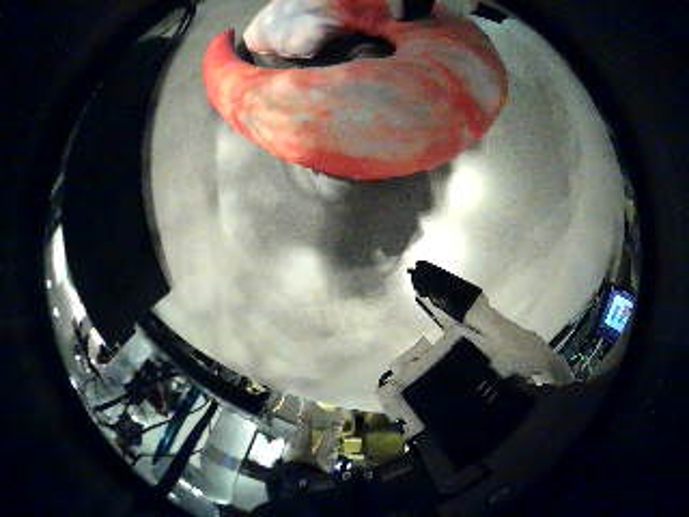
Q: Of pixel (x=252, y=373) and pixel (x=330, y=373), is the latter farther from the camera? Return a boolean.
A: false
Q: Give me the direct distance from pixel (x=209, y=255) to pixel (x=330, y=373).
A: 17.4 cm
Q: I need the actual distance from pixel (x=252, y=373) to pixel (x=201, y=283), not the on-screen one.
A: 19.1 cm
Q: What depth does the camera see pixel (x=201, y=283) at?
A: 13.4 cm
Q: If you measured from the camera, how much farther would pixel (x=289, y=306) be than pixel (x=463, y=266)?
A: 3.6 cm
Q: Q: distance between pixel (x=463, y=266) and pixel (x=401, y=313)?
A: 5.3 cm
